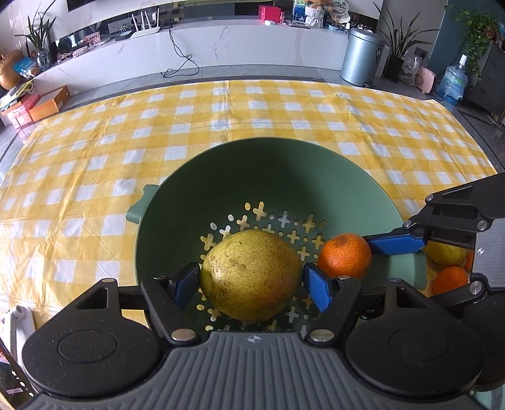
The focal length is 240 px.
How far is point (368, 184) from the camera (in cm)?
18.6
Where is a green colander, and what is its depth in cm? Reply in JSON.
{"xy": [278, 176], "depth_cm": 22.7}
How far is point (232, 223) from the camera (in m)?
0.243
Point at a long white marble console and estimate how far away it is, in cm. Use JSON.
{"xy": [220, 50], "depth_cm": 129.0}
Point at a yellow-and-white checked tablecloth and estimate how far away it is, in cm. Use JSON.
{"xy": [220, 125], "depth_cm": 34.1}
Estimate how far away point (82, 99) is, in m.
1.192
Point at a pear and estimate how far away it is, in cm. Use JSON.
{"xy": [250, 274], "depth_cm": 12.5}
